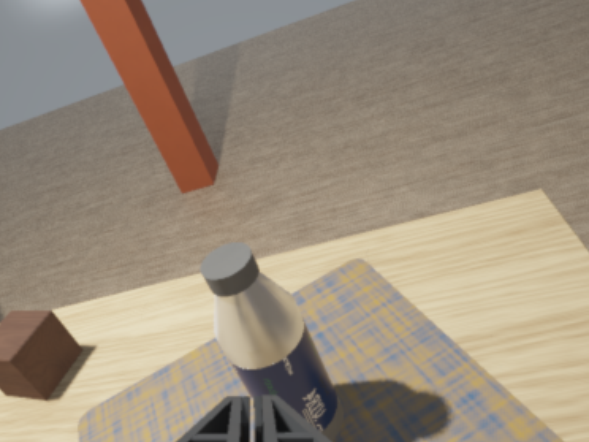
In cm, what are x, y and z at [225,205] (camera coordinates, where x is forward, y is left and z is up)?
(212.1, 29.6, 6.8)

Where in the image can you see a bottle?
(269, 338)

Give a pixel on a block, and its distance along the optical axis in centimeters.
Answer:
(27, 354), 43.4 centimeters

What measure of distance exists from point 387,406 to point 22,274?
2.278m

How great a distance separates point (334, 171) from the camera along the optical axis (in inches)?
80.64

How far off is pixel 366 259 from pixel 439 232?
7.0cm

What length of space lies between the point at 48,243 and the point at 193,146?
35.50 inches

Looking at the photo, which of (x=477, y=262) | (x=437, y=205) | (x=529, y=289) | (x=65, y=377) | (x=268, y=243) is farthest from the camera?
(x=268, y=243)

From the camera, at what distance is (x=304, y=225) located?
1811 millimetres

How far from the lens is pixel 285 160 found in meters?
2.269

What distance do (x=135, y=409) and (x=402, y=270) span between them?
253 millimetres

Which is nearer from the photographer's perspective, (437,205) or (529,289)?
(529,289)

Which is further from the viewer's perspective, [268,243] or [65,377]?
[268,243]

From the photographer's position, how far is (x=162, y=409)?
400 mm

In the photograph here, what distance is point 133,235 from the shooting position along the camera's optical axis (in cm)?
217.1

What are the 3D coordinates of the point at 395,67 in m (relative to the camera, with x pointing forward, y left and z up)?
(2.732, -0.536, 0.828)

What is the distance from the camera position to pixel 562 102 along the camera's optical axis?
6.296 ft

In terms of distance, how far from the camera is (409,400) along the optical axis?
342mm

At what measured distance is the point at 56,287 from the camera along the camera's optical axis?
2026mm
